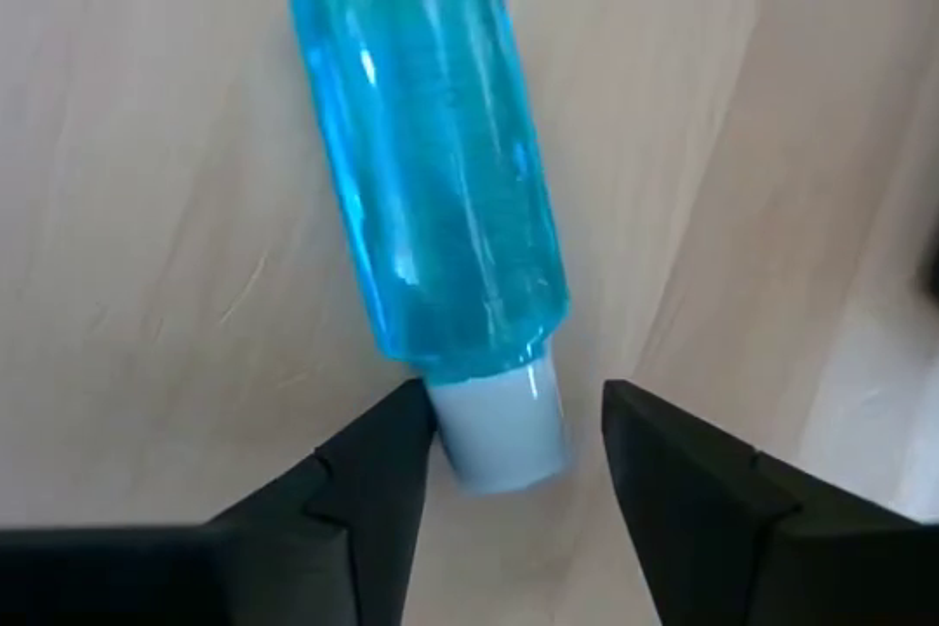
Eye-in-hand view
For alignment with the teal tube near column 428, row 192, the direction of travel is left.
